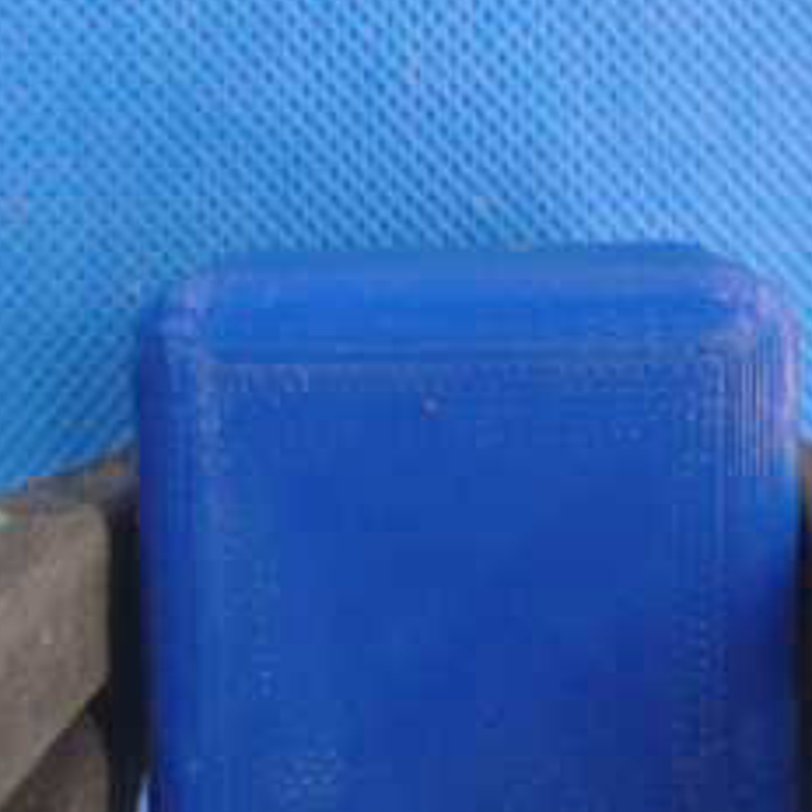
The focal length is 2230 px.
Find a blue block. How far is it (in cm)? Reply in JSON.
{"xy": [470, 572], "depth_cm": 13.4}
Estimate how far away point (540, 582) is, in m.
0.134
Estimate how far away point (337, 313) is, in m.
0.133
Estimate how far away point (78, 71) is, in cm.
18.2
